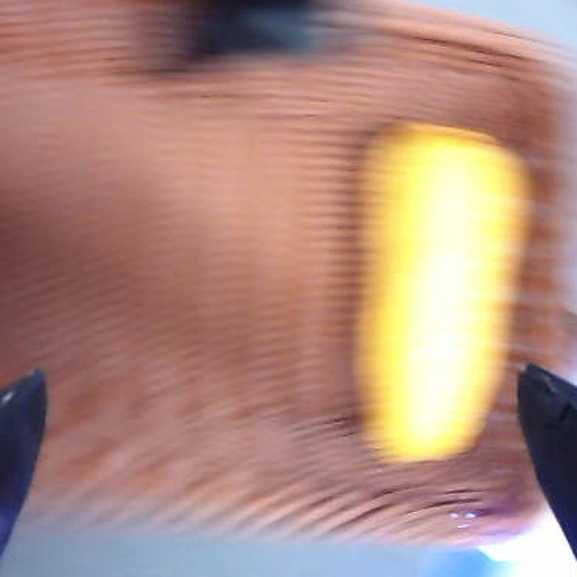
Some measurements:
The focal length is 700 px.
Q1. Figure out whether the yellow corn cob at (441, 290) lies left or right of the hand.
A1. From what I can see, right.

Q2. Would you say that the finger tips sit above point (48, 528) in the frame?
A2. Yes.

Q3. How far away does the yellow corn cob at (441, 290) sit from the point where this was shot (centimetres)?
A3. Its depth is about 30.5 cm.

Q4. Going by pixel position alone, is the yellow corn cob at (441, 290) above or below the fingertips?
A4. The yellow corn cob at (441, 290) appears above the fingertips in the 2D image.

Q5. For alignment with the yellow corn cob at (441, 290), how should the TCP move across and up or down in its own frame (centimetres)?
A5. Go 6.9 cm right and 5.1 cm down.

